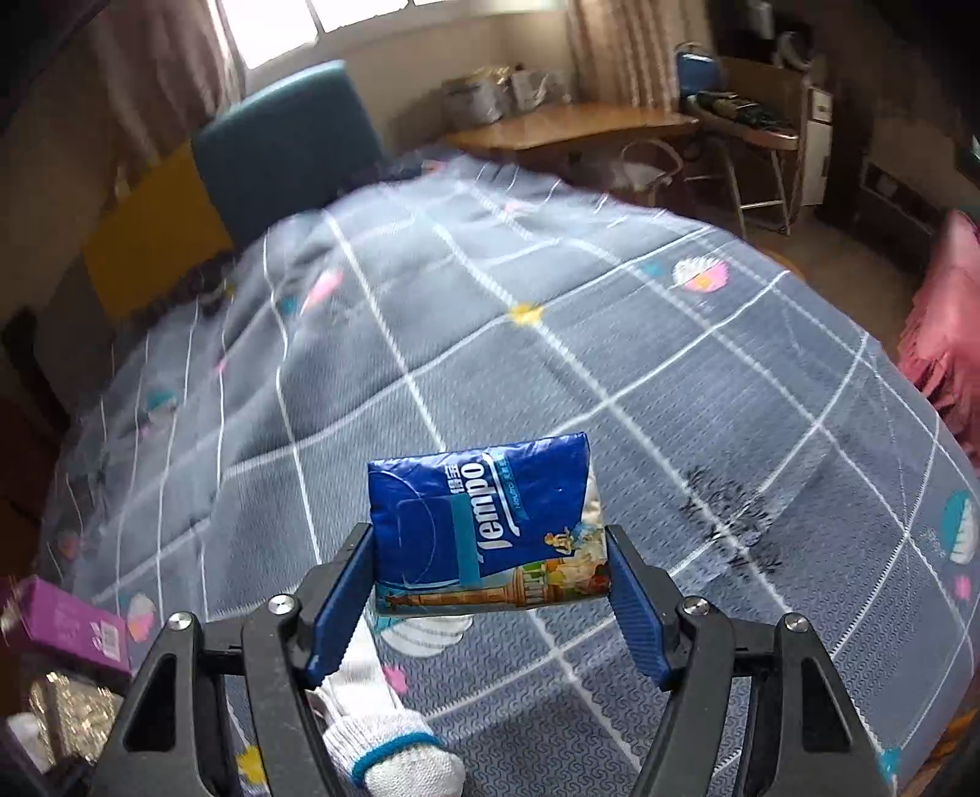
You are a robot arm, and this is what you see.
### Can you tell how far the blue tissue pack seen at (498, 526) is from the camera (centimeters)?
It's about 9.9 cm away.

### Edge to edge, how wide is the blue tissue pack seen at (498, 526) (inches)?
Close to 1.8 in.

